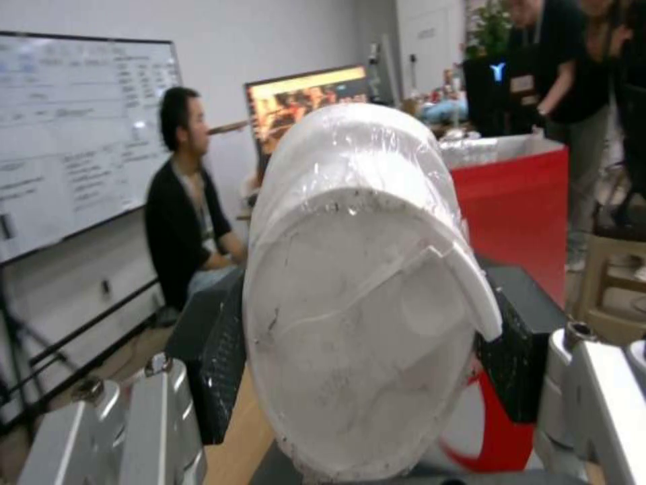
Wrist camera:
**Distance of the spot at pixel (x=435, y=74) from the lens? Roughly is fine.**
17 feet.

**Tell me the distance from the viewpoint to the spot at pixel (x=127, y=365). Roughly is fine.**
8 feet.

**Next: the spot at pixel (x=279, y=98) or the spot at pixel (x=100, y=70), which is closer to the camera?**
The spot at pixel (x=279, y=98).

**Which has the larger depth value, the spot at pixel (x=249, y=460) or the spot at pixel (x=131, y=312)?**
The spot at pixel (x=131, y=312).

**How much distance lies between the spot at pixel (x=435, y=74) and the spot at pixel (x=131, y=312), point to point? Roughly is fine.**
16 feet.

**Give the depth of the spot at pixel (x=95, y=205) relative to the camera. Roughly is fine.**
7 feet.

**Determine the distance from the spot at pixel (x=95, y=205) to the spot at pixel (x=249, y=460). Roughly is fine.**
7 feet.

